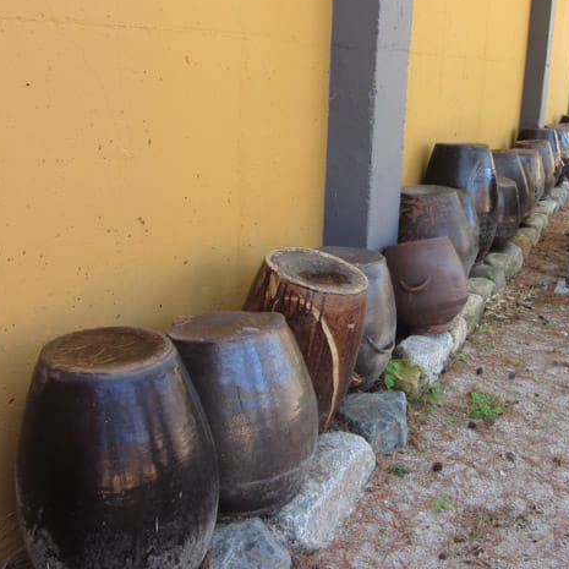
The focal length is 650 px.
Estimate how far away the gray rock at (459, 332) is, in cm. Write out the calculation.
Edges: (460, 314), (453, 354)
Physical span ~ 25.3 cm
Span in the image = sqrt((460 - 453)**2 + (354 - 314)**2) = 41 px
Distance from the camera = focal length * physical span / span in the image = 650 * 25.3 / 41 = 401.1 cm
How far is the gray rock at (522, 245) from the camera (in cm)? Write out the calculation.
Edges: (516, 234), (529, 253)
Physical span ~ 23.2 cm
Span in the image = sqrt((529 - 516)**2 + (253 - 234)**2) = 23 px
Distance from the camera = focal length * physical span / span in the image = 650 * 23.2 / 23 = 655.7 cm
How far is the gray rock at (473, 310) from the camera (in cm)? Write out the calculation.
Edges: (481, 296), (467, 329)
Physical span ~ 24.6 cm
Span in the image = sqrt((481 - 467)**2 + (329 - 296)**2) = 36 px
Distance from the camera = focal length * physical span / span in the image = 650 * 24.6 / 36 = 444.2 cm
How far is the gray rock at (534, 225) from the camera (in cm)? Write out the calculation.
Edges: (545, 214), (528, 236)
Physical span ~ 31.7 cm
Span in the image = sqrt((545 - 528)**2 + (236 - 214)**2) = 28 px
Distance from the camera = focal length * physical span / span in the image = 650 * 31.7 / 28 = 735.9 cm
